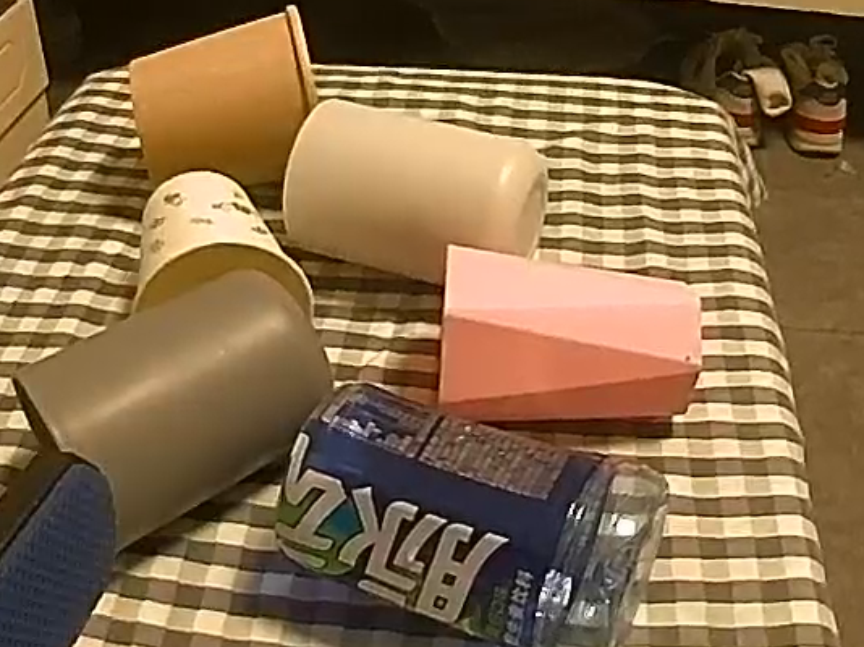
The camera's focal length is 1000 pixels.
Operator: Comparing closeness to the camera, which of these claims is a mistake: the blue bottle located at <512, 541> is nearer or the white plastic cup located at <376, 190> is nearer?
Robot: The white plastic cup is nearer.
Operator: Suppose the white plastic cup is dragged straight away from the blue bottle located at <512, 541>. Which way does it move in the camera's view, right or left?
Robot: Left.
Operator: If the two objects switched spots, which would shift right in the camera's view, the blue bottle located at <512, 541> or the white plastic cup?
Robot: The white plastic cup.
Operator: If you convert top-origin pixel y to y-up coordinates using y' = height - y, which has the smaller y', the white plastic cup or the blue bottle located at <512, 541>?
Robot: The blue bottle.
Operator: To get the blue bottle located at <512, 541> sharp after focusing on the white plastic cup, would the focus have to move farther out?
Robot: No.
